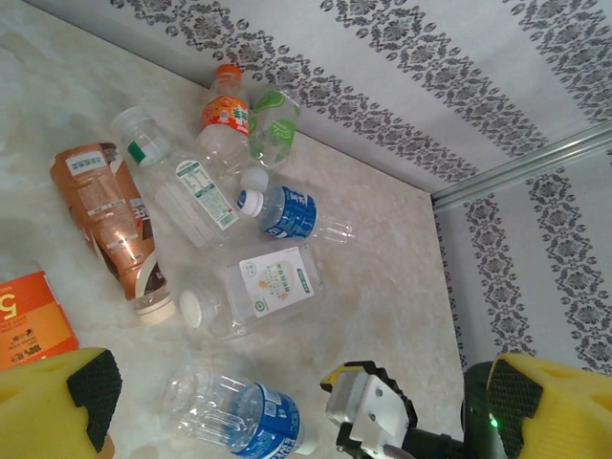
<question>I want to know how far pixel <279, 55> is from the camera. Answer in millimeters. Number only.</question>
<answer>474</answer>
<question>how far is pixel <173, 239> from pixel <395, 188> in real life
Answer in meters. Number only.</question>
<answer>0.474</answer>
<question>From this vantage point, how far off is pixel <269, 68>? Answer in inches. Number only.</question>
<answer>19.3</answer>
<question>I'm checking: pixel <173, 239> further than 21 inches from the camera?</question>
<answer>No.</answer>
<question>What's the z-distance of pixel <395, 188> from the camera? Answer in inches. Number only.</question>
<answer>29.0</answer>
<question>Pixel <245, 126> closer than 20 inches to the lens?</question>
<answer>Yes.</answer>
